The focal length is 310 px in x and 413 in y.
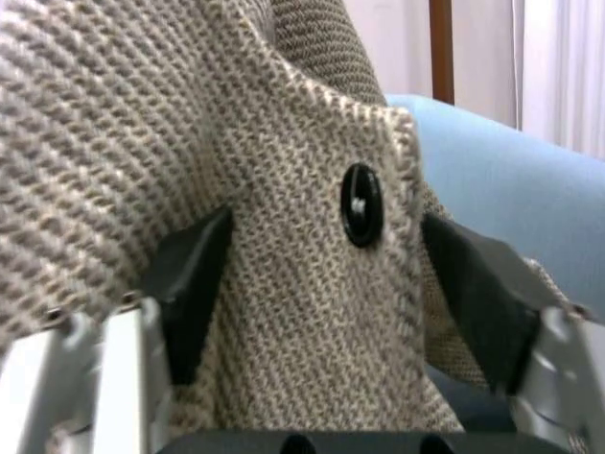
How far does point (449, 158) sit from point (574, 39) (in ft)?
1.85

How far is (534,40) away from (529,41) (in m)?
0.01

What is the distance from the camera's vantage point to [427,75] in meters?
0.91

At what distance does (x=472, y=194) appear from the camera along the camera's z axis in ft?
1.87

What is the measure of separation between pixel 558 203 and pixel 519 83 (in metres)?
0.71

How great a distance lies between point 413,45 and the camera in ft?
2.90

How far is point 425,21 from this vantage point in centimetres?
89.5

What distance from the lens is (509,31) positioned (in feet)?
3.33

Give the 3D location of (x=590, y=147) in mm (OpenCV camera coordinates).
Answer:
(762, -158, 830)

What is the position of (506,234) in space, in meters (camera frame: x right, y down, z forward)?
(0.336, 0.010, 0.514)

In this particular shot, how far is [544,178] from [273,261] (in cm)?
48.9

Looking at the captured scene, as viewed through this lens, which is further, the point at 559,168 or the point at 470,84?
the point at 470,84

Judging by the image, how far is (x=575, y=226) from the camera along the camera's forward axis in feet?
1.39

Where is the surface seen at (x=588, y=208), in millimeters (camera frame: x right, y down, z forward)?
(374, -18, 410)

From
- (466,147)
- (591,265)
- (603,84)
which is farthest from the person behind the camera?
(603,84)

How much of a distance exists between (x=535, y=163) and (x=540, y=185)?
26 mm

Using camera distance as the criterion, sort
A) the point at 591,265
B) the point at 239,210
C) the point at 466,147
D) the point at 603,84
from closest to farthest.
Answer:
the point at 239,210 < the point at 591,265 < the point at 466,147 < the point at 603,84

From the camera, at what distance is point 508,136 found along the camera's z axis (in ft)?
1.68

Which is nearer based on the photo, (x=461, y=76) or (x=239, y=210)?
(x=239, y=210)

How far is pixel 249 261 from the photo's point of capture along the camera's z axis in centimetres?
13.7

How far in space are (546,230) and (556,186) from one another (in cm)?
5.0

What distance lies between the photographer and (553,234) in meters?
0.45

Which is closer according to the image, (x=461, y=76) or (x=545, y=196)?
(x=545, y=196)
